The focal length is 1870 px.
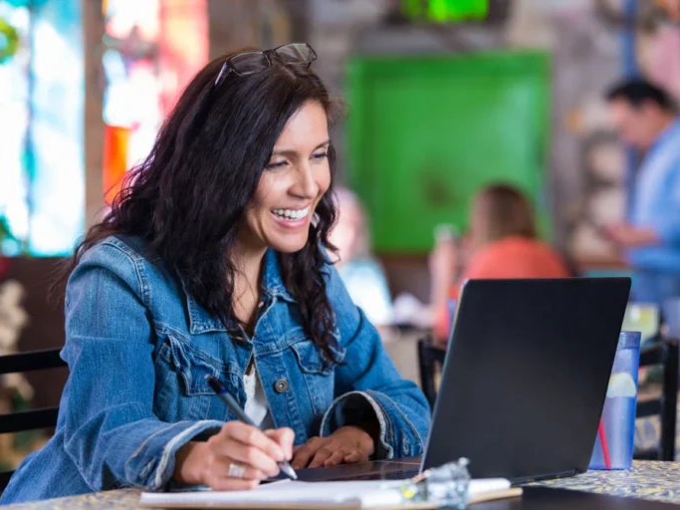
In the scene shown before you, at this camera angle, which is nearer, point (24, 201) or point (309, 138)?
point (309, 138)

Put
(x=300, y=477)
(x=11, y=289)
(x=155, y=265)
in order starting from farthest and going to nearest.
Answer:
(x=11, y=289) > (x=155, y=265) > (x=300, y=477)

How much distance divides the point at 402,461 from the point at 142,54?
675 centimetres

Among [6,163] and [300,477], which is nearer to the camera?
[300,477]

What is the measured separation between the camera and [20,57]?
743 cm

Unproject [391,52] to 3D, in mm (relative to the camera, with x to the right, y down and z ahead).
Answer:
(356, -1394, 12871)

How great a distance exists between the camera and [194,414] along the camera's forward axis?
8.53 ft

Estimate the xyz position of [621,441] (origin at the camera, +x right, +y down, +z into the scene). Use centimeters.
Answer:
(35, 24, 235)

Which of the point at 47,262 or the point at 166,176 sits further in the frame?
the point at 47,262

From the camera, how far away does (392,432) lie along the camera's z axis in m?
2.63

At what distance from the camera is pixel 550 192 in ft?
40.6

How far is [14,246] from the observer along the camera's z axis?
743 centimetres

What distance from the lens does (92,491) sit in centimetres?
243

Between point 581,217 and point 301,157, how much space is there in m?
9.67

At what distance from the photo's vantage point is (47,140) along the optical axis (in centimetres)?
775

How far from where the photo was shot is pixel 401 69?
42.2ft

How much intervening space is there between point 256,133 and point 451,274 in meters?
6.22

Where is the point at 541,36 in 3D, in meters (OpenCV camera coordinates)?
(1.33, -1.44, 12.36)

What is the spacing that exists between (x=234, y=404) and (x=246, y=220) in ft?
2.56

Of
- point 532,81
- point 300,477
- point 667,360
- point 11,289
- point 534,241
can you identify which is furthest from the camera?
point 532,81

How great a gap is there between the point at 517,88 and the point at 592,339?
414 inches

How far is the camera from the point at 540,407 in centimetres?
209

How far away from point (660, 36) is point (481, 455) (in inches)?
410
